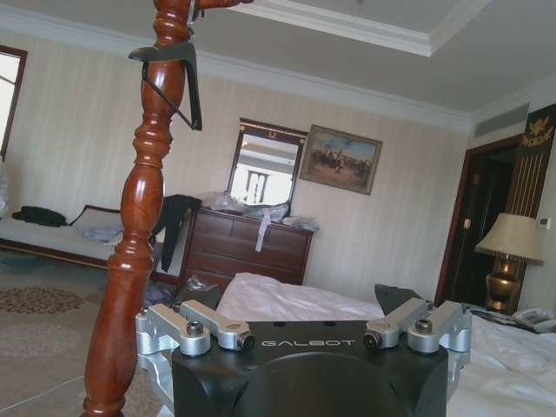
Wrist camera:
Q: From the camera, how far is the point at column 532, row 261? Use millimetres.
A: Roughly 2439 mm from the viewpoint.
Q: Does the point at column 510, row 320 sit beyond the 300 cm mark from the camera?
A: No.
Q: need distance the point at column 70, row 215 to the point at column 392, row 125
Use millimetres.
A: That's roughly 3624 mm.
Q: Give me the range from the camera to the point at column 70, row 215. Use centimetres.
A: 362.1 cm or so.
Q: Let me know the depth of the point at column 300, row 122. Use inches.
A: Somewhere near 147.7 in.
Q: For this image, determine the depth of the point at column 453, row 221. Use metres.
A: That's 3.796 m.
